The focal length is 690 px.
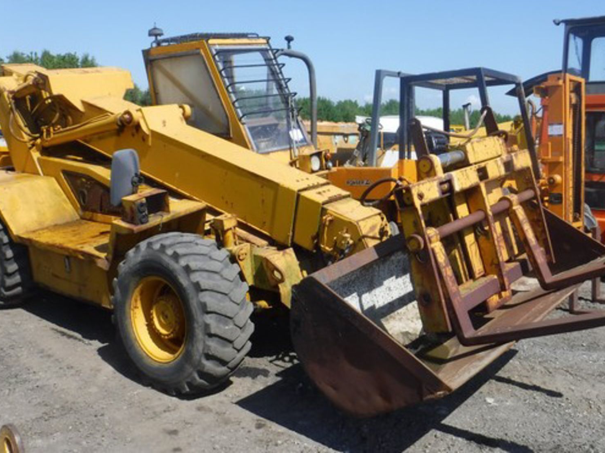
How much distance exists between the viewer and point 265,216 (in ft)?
17.4

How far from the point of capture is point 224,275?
461 centimetres

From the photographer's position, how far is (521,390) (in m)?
4.82

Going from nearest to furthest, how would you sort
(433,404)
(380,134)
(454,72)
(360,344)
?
(360,344)
(433,404)
(454,72)
(380,134)

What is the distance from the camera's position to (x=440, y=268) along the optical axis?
12.7 feet

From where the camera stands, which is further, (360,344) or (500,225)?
(500,225)

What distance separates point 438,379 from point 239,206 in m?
2.48

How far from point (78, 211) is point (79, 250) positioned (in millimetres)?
1067

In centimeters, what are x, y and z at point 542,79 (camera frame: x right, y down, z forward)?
(351, -216, 1012)

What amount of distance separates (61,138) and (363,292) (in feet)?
11.7

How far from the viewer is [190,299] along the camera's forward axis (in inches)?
178

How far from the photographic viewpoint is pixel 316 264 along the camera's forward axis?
5257 mm

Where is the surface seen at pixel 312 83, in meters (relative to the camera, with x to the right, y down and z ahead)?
(0.09, -1.29, 6.28)

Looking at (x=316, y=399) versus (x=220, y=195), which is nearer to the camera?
(x=316, y=399)

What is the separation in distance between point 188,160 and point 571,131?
4433mm

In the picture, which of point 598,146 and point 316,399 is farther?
point 598,146

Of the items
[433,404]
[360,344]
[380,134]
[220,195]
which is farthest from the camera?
[380,134]

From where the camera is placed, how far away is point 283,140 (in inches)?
253

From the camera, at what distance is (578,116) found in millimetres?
7721

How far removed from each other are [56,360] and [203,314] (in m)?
1.69

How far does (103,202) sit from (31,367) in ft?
5.18

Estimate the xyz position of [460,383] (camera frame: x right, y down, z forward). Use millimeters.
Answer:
(832, 826, 3641)

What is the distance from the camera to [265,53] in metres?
6.71
